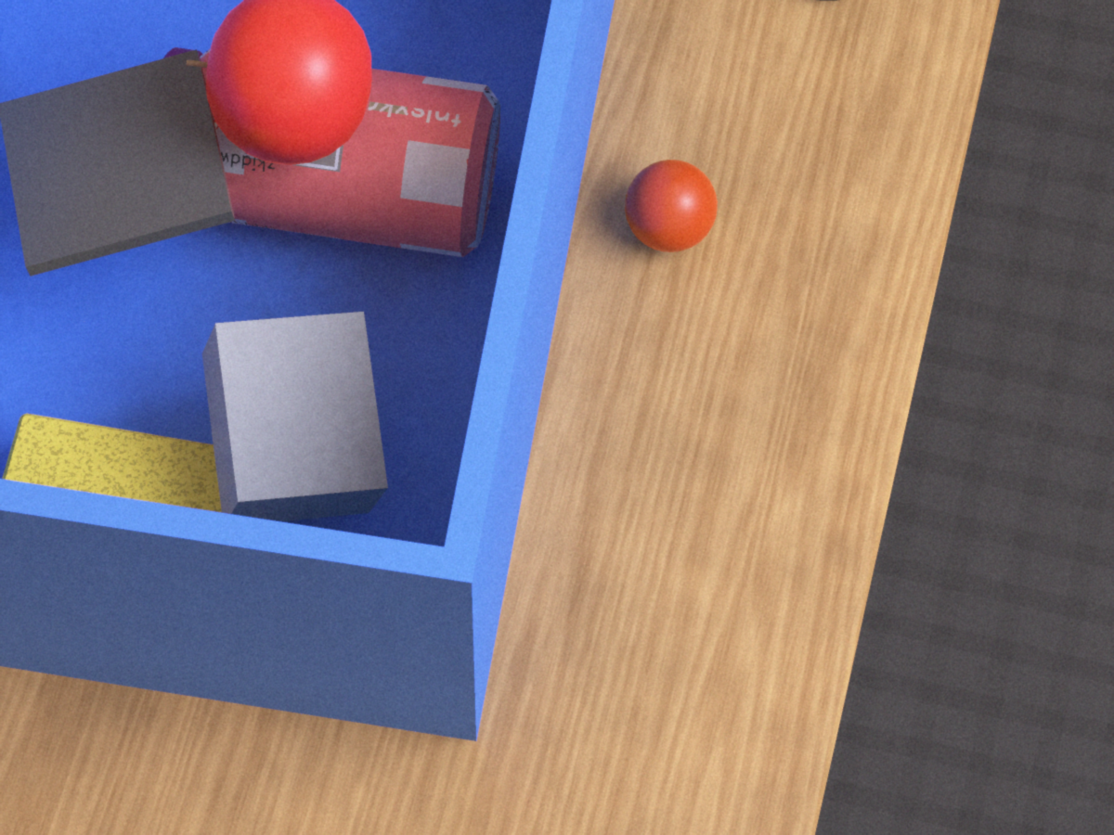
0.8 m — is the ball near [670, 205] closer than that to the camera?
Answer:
No.
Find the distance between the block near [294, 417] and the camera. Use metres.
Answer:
1.36
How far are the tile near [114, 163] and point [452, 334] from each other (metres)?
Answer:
0.17
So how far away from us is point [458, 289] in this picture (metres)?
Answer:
1.49
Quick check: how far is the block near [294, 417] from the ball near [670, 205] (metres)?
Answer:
0.22
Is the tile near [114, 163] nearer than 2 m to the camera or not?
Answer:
Yes.
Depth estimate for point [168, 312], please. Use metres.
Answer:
1.48
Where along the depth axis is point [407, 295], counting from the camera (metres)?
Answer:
1.49
